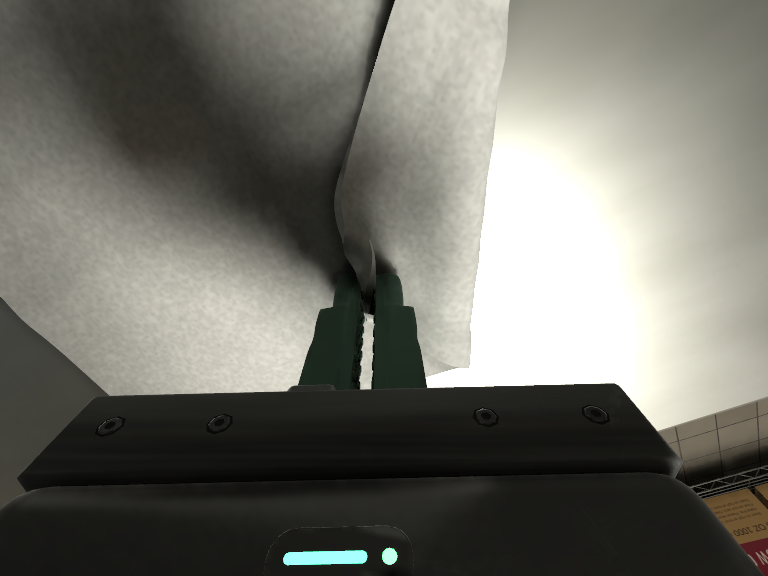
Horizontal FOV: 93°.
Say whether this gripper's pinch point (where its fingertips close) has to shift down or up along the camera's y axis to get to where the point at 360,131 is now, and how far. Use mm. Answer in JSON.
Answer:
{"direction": "up", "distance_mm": 58}

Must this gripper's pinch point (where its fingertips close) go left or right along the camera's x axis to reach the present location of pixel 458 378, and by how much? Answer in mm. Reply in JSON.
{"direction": "right", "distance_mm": 47}

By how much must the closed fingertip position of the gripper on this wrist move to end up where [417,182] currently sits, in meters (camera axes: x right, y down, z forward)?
(0.019, -0.043, -0.025)

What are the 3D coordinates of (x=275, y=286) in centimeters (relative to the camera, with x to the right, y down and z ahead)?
(-4.9, -0.1, 16.5)

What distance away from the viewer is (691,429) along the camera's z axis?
4.798ft

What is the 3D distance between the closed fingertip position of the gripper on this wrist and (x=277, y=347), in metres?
0.058

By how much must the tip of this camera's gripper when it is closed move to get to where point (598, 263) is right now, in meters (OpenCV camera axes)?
(0.105, -0.014, 0.004)

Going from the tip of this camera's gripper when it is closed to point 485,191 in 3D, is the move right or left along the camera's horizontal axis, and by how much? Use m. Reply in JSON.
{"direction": "right", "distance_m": 0.045}

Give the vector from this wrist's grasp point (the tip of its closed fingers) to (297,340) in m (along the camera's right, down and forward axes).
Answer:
(-0.036, 0.023, 0.016)

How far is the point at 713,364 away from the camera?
0.195 metres

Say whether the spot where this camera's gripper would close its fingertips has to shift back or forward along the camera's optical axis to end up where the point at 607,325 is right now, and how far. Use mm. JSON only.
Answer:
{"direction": "forward", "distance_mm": 19}

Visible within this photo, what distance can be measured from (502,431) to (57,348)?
0.708 ft

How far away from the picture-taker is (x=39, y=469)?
0.061 meters

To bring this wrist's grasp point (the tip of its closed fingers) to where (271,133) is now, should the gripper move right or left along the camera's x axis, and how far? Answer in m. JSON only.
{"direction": "left", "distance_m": 0.035}

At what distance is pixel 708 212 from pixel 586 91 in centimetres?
7.9

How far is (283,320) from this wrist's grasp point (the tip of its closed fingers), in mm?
45

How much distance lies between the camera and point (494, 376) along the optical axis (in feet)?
0.647

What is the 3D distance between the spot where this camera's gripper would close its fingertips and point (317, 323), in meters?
0.044

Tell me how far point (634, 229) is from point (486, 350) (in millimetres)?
86

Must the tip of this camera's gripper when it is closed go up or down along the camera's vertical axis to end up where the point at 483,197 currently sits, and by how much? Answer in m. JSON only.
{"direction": "up", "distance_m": 0.037}
